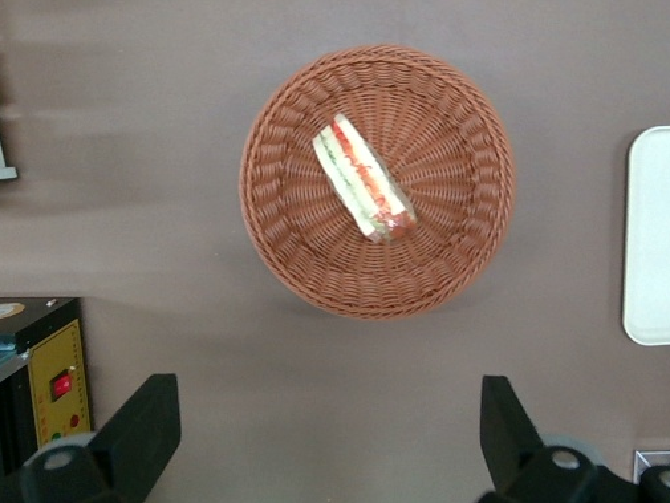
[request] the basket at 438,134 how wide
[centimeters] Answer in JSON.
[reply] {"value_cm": 29.3}
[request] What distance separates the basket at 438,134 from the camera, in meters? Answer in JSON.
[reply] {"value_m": 0.582}
